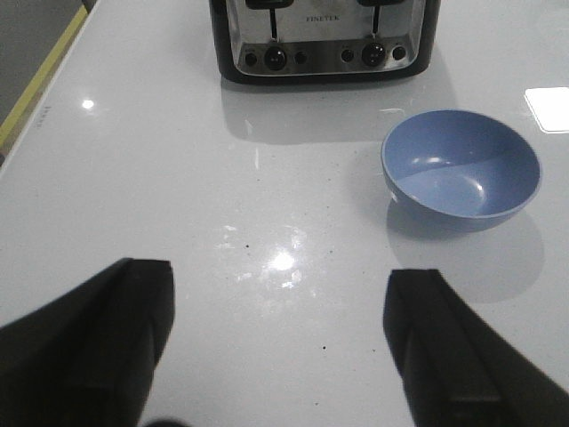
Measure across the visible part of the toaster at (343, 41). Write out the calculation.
Actual size ~ 25.5 cm
Edges: (214, 41), (433, 41)
Size in the image = 433 - 214 = 219 px
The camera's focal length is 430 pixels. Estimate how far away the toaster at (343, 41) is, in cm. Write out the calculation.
Depth = focal length * actual size / size in the image = 430 * 25.5 / 219 = 50.1 cm
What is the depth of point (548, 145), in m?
0.471
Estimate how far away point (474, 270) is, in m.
0.381
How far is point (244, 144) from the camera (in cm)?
49.8
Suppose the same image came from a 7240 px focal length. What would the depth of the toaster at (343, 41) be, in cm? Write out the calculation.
Depth = focal length * actual size / size in the image = 7240 * 25.5 / 219 = 843.0 cm
